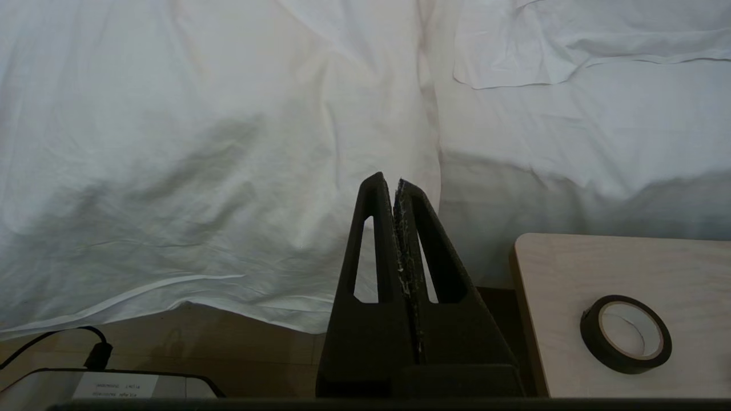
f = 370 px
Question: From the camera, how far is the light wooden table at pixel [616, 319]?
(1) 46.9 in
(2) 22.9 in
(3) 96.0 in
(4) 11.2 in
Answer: (4) 11.2 in

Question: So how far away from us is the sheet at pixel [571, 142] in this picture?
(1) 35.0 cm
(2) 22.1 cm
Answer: (1) 35.0 cm

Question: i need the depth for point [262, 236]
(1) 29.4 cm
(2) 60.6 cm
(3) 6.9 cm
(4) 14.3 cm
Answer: (1) 29.4 cm

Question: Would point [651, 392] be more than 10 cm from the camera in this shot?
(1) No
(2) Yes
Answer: (2) Yes

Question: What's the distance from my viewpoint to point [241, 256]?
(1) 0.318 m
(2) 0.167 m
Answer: (1) 0.318 m

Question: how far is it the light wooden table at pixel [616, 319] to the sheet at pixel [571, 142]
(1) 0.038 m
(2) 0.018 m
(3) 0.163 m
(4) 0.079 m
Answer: (3) 0.163 m

